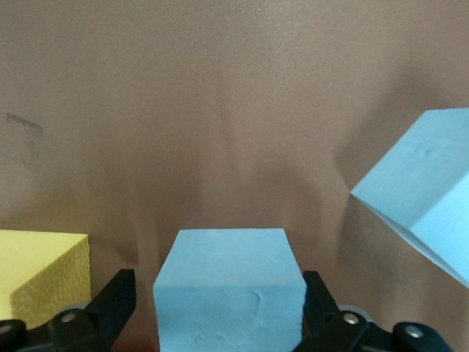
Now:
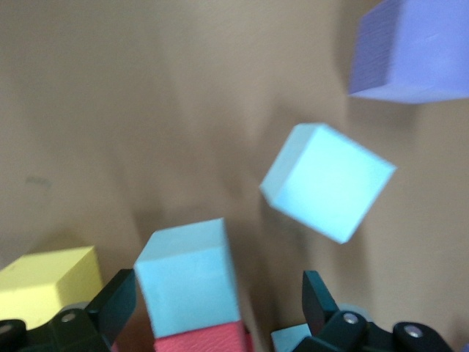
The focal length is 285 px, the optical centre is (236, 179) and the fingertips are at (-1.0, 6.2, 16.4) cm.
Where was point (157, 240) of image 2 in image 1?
[189, 247]
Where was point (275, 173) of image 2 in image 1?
[392, 175]
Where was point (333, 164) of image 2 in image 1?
out of view
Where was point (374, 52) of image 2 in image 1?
out of view
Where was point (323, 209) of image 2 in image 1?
out of view
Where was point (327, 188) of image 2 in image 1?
out of view
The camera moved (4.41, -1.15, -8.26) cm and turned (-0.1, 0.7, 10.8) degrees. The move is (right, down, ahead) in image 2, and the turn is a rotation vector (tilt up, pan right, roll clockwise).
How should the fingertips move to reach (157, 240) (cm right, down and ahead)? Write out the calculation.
Match in image 1: (189, 247)
Lens distortion: small
With the camera's turn undone = (189, 247) rotated by (0.1, -0.7, -10.8) degrees = (199, 255)
Parallax in x = 199 − 157 = 42 px
Pixels from centre = 199 − 236 = -37 px
Depth = (focal length × move right − pixels from centre × move ahead) ÷ parallax = (285 × 4.41 − (-37) × (-8.26)) ÷ 42 = (1256.85 − 305.62) ÷ 42 = 951.23 ÷ 42 = 22.6 cm
Right of the camera = (x − centre x) × depth ÷ focal length = (157 − 236) × 22.6 ÷ 285 = -6.3 cm
Down from the camera = (y − centre y) × depth ÷ focal length = (240 − 179) × 22.6 ÷ 285 = 4.8 cm
Offset = (right, down, depth) − fingertips = (-6.3, 4.8, 22.6) − (-1.0, 6.2, 16.4) = (-5.3, -1.4, 6.2) cm
Between the fingers? no
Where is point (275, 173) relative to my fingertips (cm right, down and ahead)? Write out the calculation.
Match in image 1: (392, 175)
Lens distortion: small
With the camera's turn undone = (392, 175) rotated by (0.1, -0.7, -10.8) degrees = (384, 146)
Parallax in x = 384 − 275 = 109 px
Pixels from centre = 384 − 236 = 148 px
Depth = (focal length × move right − pixels from centre × move ahead) ÷ parallax = (285 × 4.41 − 148 × (-8.26)) ÷ 109 = (1256.85 − (-1222.48)) ÷ 109 = 2479.33 ÷ 109 = 22.7 cm
Right of the camera = (x − centre x) × depth ÷ focal length = (275 − 236) × 22.7 ÷ 285 = 3.1 cm
Down from the camera = (y − centre y) × depth ÷ focal length = (173 − 179) × 22.7 ÷ 285 = -0.5 cm
Offset = (right, down, depth) − fingertips = (3.1, -0.5, 22.7) − (-1.0, 6.2, 16.4) = (4.1, -6.7, 6.3) cm
Between the fingers? no
